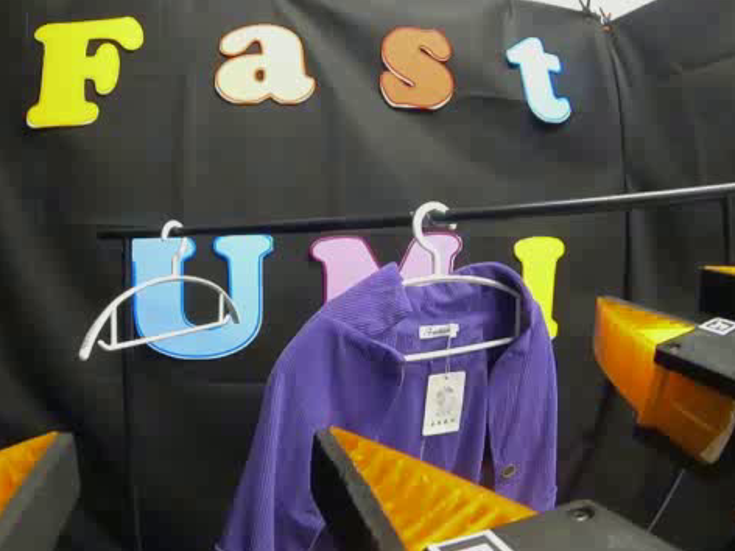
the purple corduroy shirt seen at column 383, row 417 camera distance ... 22.1 inches
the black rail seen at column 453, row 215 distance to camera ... 21.5 inches
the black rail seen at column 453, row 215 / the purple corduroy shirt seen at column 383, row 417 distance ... 10.5 inches
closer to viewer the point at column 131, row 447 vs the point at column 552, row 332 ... The point at column 131, row 447
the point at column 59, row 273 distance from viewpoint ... 35.9 inches
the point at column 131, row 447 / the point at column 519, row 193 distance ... 45.1 inches
